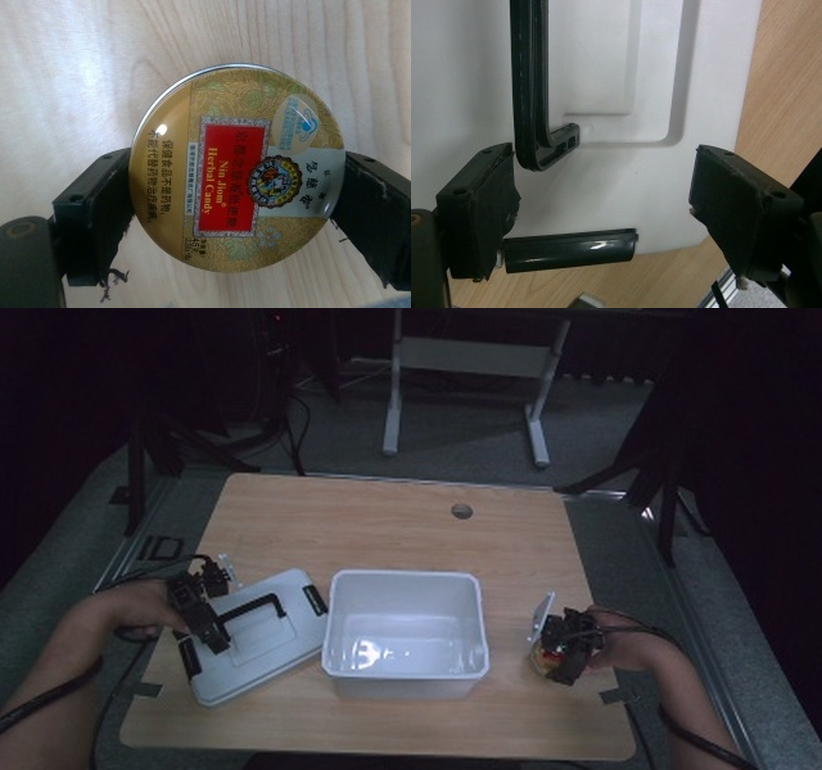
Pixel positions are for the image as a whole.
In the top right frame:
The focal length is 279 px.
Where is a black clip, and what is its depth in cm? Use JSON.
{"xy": [568, 250], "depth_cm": 14.6}
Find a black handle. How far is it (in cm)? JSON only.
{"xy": [533, 90], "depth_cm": 8.3}
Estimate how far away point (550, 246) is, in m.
0.144
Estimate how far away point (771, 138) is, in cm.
17.9
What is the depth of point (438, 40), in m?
0.115
